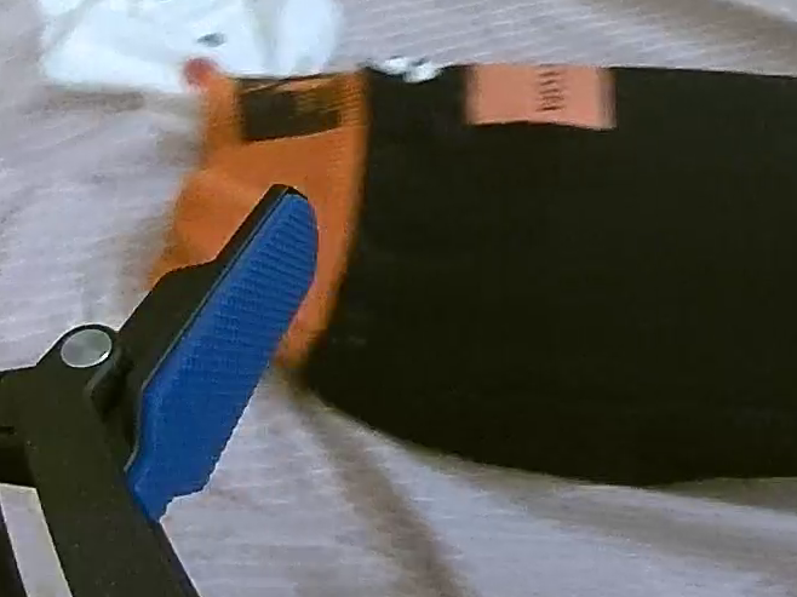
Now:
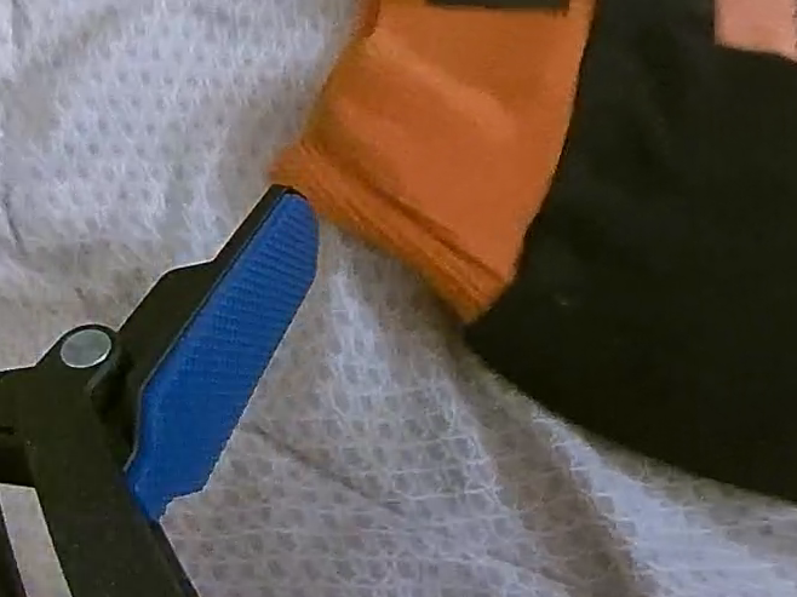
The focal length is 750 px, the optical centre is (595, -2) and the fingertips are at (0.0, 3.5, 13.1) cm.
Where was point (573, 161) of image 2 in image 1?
[362, 238]
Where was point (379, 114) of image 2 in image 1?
[213, 228]
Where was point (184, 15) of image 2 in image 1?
[76, 183]
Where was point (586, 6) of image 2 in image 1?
[357, 117]
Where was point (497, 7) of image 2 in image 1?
[289, 133]
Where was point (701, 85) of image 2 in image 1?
[464, 159]
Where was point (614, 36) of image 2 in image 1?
[382, 136]
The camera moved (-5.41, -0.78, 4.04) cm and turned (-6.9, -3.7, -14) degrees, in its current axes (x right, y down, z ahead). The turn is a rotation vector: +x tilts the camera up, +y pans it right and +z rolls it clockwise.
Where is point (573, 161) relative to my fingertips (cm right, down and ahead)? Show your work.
In image 1: (362, 238)
Lens distortion: too large to triangulate
Estimated depth ≈ 14.6 cm
Right of the camera = (x − centre x) × depth ÷ focal length = (573 − 595) × 14.6 ÷ 750 = -0.4 cm
Down from the camera = (y − centre y) × depth ÷ focal length = (161 − (-2)) × 14.6 ÷ 750 = 3.2 cm
From the fingertips = (right, down, depth) − fingertips = (-0.4, 3.2, 14.6) − (0.0, 3.5, 13.1) = (-0.4, -0.3, 1.5) cm
Between the fingers? no
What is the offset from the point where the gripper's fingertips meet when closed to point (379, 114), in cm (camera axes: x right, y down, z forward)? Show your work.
In image 1: (213, 228)
Lens distortion: too large to triangulate
Estimated depth ≈ 13.6 cm
Right of the camera ≈ -4.1 cm
Down from the camera ≈ 2.2 cm
From the fingertips = (right, down, depth) − fingertips = (-4.1, 2.2, 13.6) − (0.0, 3.5, 13.1) = (-4.1, -1.3, 0.5) cm
Between the fingers? maybe
